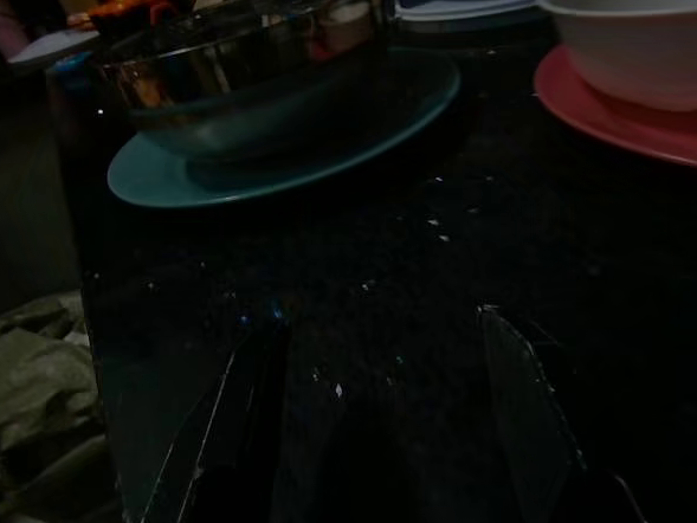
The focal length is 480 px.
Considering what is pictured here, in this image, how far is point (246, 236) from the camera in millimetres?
214

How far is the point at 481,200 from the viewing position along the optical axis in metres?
0.19

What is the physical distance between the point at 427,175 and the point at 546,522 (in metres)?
0.16

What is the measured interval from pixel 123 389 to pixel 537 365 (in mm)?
128

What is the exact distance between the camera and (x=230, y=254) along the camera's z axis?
206 mm

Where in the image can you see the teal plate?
(238,182)

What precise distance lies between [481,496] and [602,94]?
0.18 meters

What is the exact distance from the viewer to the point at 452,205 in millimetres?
197

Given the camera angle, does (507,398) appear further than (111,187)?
No

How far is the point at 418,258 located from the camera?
0.576 ft

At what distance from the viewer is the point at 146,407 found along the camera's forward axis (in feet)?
0.47

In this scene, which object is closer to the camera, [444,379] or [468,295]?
[444,379]

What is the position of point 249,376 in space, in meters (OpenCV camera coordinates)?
(-0.017, 0.020, 0.084)

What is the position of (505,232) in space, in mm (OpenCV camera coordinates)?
(57, -11, 175)

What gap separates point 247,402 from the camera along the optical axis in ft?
0.26

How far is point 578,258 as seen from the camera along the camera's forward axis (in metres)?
0.16

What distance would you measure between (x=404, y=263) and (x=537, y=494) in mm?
106

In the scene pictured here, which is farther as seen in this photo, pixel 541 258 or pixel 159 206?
pixel 159 206
